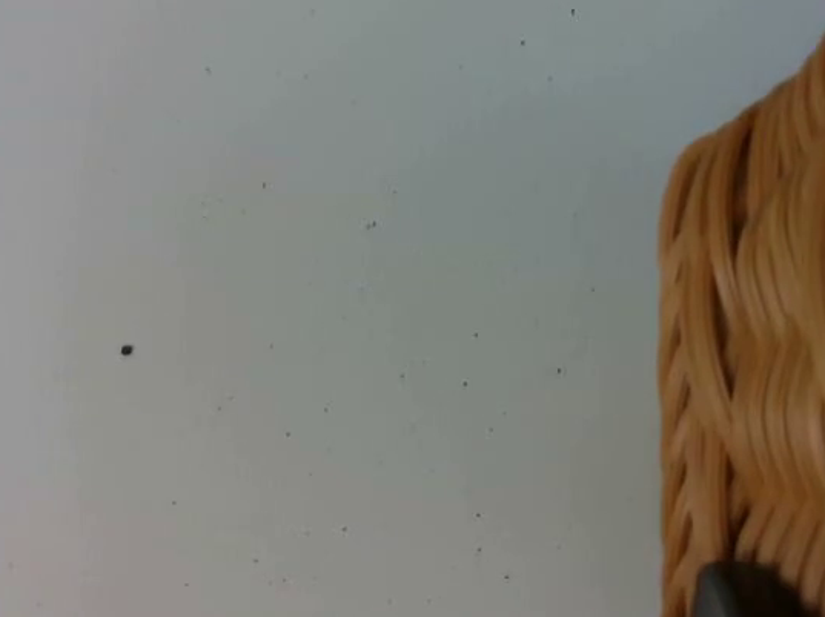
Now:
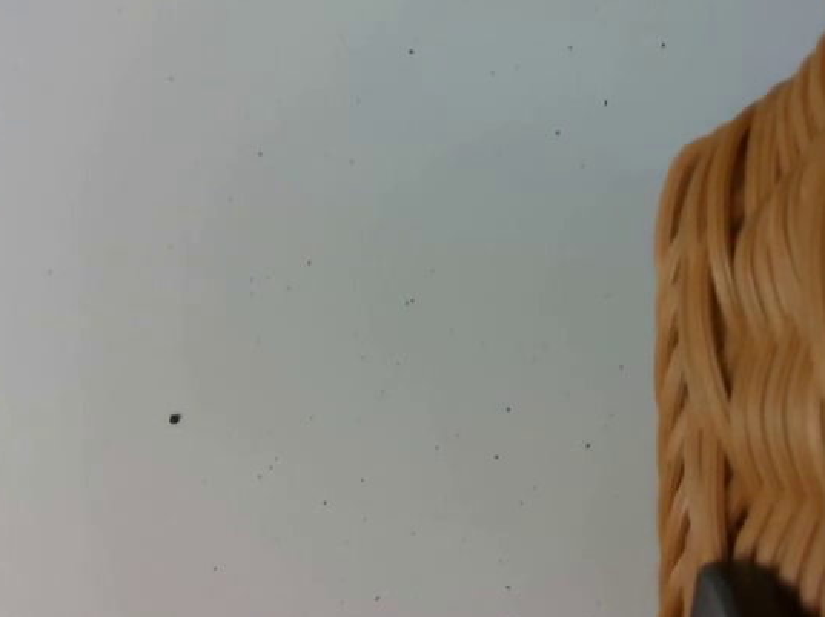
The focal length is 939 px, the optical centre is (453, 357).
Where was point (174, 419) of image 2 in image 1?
[128, 353]
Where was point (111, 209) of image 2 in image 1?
[52, 133]
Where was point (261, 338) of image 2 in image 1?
[217, 267]
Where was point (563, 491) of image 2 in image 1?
[533, 419]
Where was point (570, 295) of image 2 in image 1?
[538, 217]
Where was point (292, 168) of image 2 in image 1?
[244, 87]
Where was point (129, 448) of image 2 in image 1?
[82, 384]
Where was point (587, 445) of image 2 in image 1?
[558, 371]
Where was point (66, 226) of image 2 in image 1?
[5, 152]
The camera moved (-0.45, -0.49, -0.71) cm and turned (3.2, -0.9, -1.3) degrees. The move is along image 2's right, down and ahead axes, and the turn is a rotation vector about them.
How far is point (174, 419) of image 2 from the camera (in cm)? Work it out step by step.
Same point in image 1: (128, 353)
Lens distortion: small
With the camera's turn undone = (128, 353) rotated by (-3.2, 0.9, 1.3) degrees = (144, 398)
Disparity in x = 144 - 174 = -30 px
Pixels from centre = 144 - 453 = -309 px
Depth = (focal length * move right - pixels from centre * move ahead) / disparity = (939 * (-0.45) - (-309) * (-0.71)) / (-30) = (-422.55 - 219.39) / (-30) = -641.94 / (-30) = 21.4 cm
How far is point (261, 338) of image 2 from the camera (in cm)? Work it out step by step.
Same point in image 1: (217, 267)
Lens distortion: small
With the camera's turn undone = (217, 267) rotated by (-3.2, 0.9, 1.3) degrees = (235, 315)
Disparity in x = 235 - 261 = -26 px
Pixels from centre = 235 - 453 = -218 px
Depth = (focal length * move right - pixels from centre * move ahead) / disparity = (939 * (-0.45) - (-218) * (-0.71)) / (-26) = (-422.55 - 154.78) / (-26) = -577.33 / (-26) = 22.2 cm
